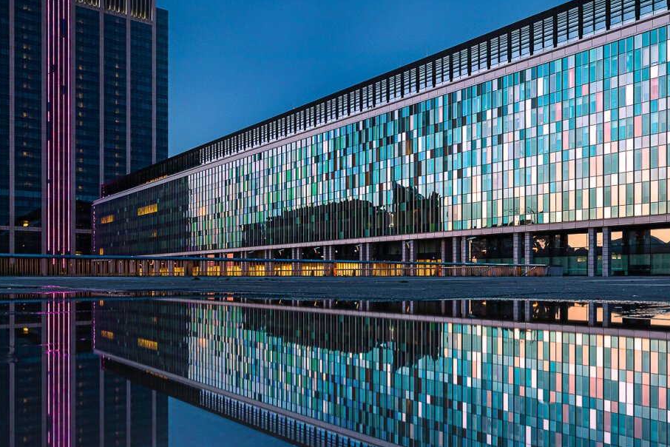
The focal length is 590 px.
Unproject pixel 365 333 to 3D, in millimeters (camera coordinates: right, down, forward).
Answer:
(354, 1224, 6463)

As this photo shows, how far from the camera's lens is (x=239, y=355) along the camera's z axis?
5.00 m

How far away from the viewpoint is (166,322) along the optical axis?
26.7 feet

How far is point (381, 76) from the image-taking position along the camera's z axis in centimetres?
7519

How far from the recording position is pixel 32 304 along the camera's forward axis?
39.6ft

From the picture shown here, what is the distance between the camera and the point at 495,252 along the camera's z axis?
6089cm

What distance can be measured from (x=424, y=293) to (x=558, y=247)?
140 ft

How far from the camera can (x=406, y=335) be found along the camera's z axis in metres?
6.14

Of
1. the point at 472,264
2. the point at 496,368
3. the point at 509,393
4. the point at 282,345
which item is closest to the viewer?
the point at 509,393

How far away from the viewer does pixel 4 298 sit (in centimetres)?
1461

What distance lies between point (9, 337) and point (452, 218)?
5944 centimetres

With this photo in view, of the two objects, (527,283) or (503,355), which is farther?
(527,283)

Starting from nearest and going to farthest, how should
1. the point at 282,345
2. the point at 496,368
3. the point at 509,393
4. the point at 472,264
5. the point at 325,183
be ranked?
the point at 509,393 < the point at 496,368 < the point at 282,345 < the point at 472,264 < the point at 325,183

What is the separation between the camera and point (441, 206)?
64.4 metres

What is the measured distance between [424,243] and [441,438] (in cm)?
6644

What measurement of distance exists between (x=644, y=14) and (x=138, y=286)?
44.3m

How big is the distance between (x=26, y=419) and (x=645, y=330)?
5.70 m

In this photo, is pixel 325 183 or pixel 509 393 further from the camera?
pixel 325 183

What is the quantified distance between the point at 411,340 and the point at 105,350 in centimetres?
275

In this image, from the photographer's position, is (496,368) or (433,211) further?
(433,211)

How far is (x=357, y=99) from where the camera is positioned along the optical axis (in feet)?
255

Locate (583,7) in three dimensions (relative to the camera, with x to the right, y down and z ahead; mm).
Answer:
(22166, -19092, 52469)

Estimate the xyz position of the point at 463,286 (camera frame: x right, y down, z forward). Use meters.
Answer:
(5.28, 2.57, 23.61)
